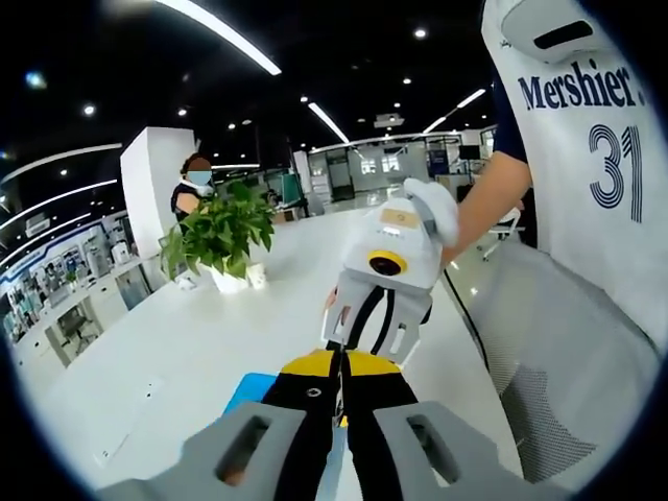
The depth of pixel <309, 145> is 507 centimeters.
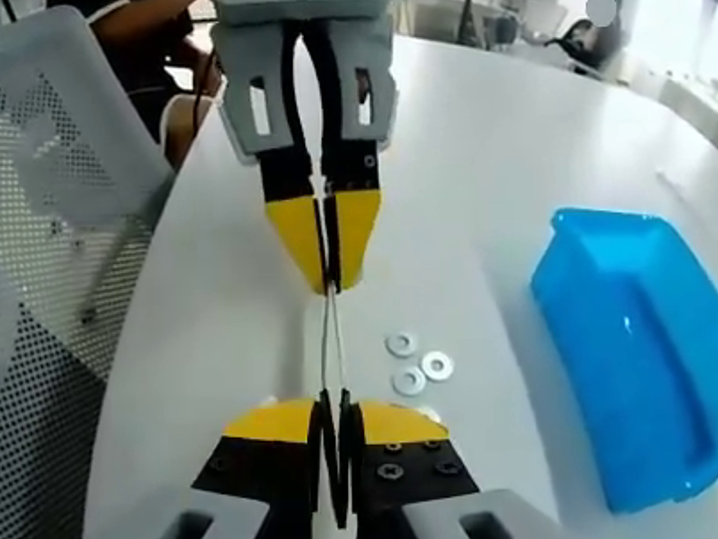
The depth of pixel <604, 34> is 156 centimeters.
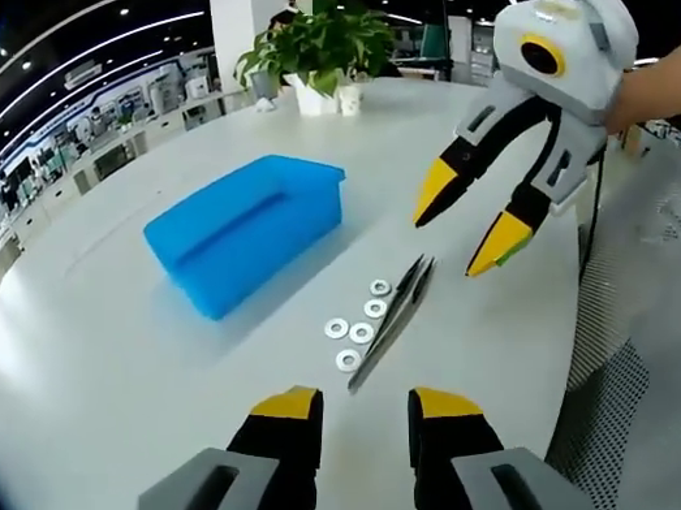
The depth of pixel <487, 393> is 13 centimeters.
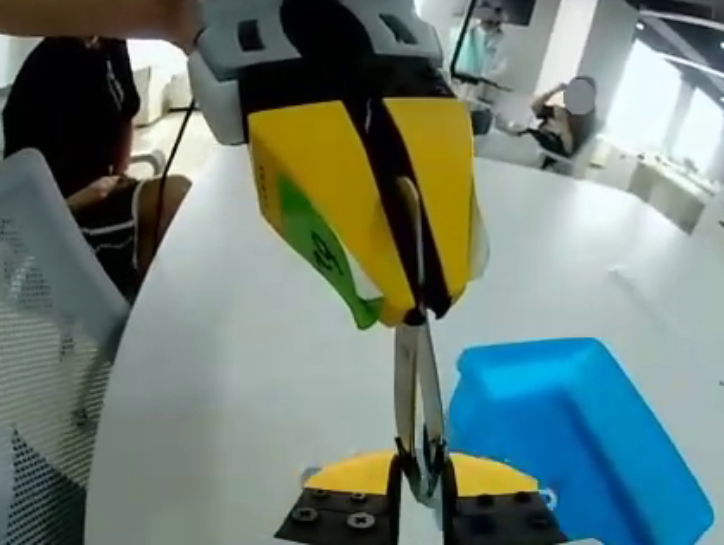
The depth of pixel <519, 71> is 337 centimeters.
